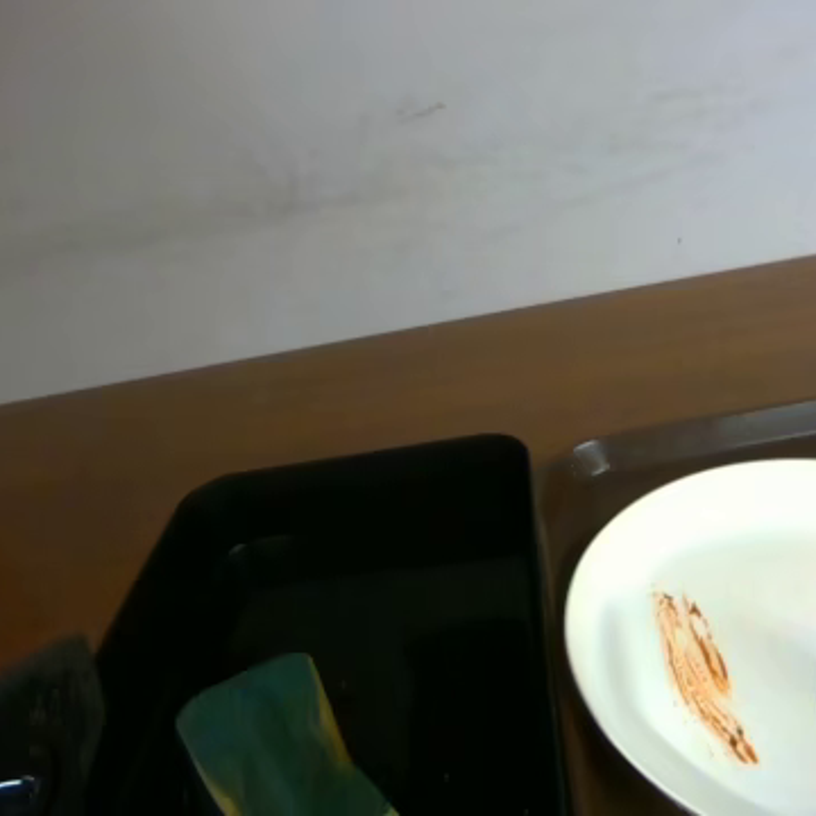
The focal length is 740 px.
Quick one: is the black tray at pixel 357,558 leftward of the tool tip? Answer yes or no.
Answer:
Yes
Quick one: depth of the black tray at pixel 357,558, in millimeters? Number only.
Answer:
384
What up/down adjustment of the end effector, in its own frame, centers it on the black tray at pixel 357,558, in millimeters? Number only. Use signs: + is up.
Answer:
-167
